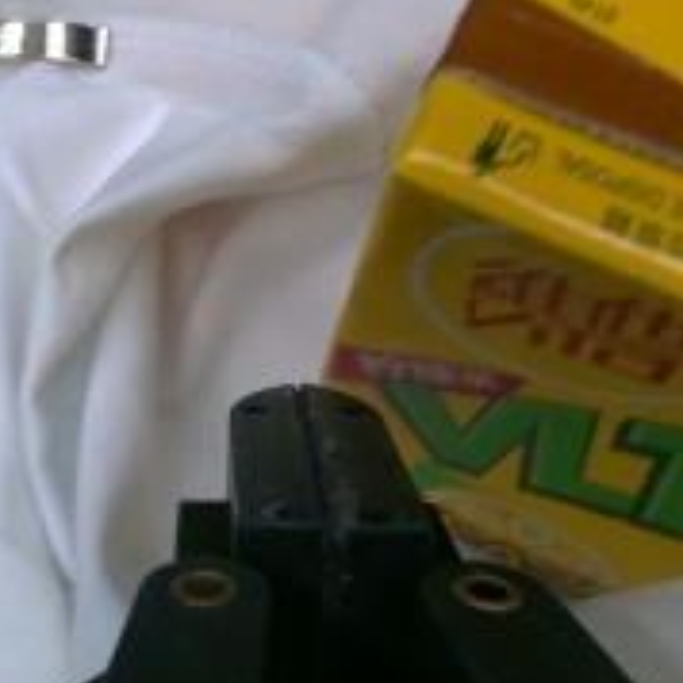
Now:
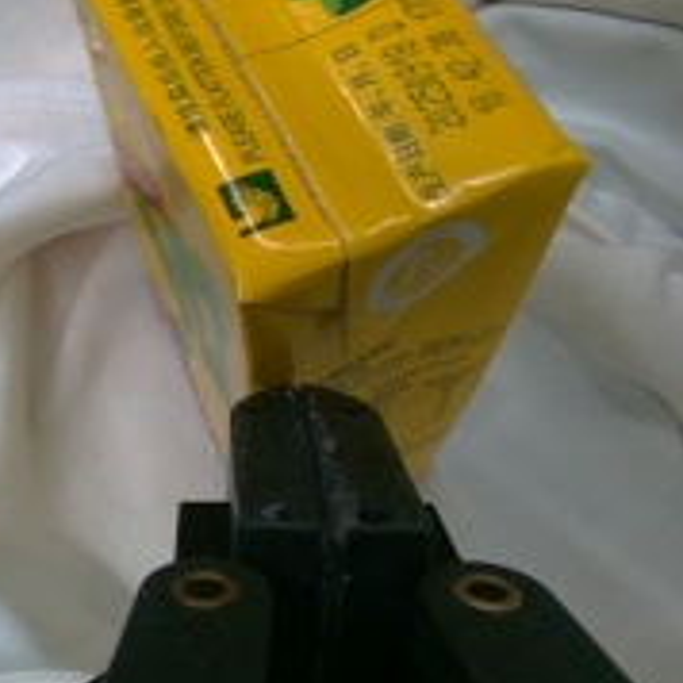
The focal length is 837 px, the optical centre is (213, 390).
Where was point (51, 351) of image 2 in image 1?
[178, 329]
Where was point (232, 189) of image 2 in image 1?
moved
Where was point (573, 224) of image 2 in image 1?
out of view
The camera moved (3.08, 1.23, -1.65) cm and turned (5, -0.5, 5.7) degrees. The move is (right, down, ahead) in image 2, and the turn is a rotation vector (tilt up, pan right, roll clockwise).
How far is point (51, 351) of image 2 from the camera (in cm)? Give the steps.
Same point in image 1: (178, 329)
Lens distortion: small
With the camera's turn undone = (178, 329) rotated by (-5, 0.5, -5.7) degrees = (183, 405)
Parallax in x = 183 − 51 = 132 px
Pixels from centre = 183 − 213 = -30 px
Depth = (focal length × move right − pixels from centre × move ahead) ÷ parallax = (837 × 3.08 − (-30) × (-1.65)) ÷ 132 = (2577.96 − 49.5) ÷ 132 = 2528.46 ÷ 132 = 19.2 cm
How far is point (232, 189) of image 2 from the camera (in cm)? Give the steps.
Same point in image 1: it moved, so can't triangulate
Estimated depth ≈ 8.3 cm
